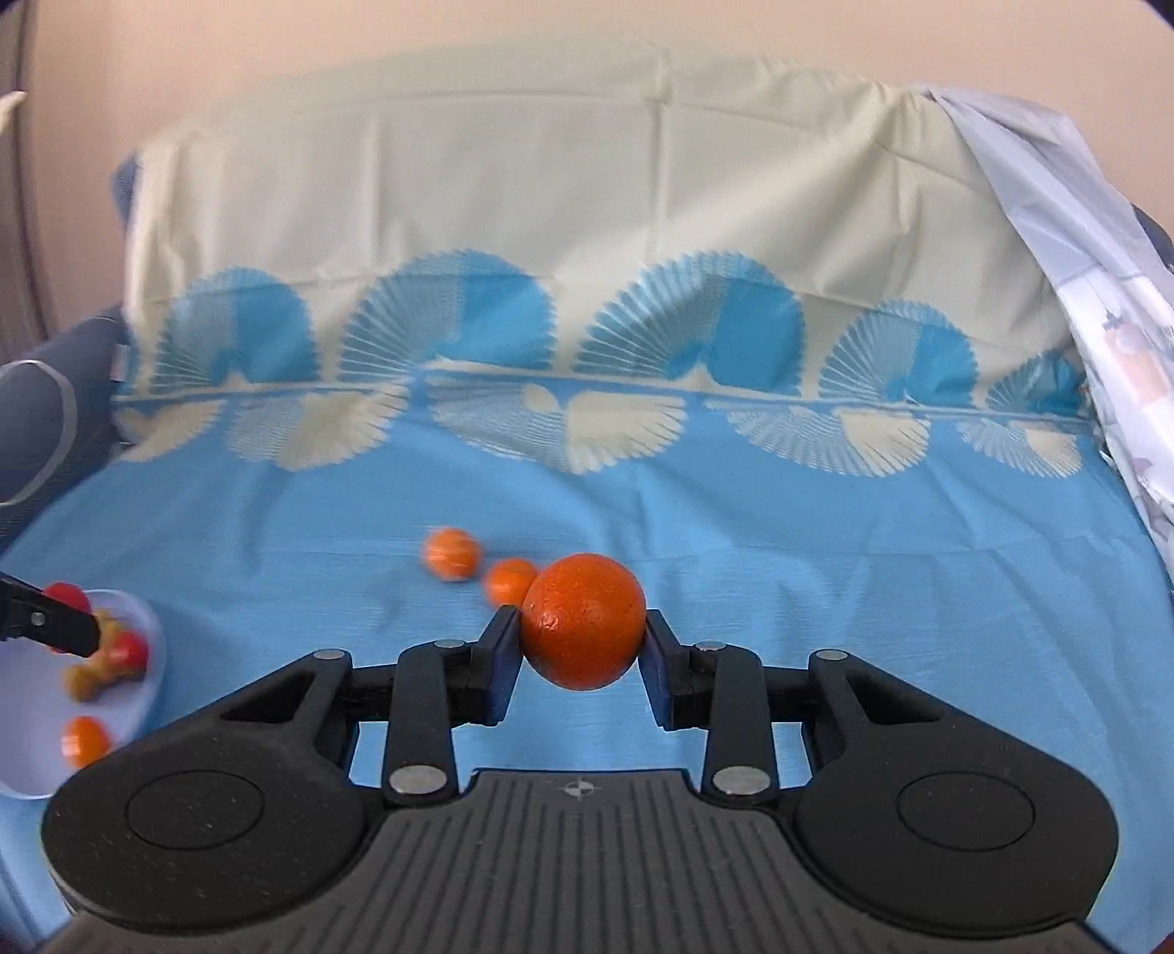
farthest of the orange at [585, 604] and the blue cloth at [943, 531]: the blue cloth
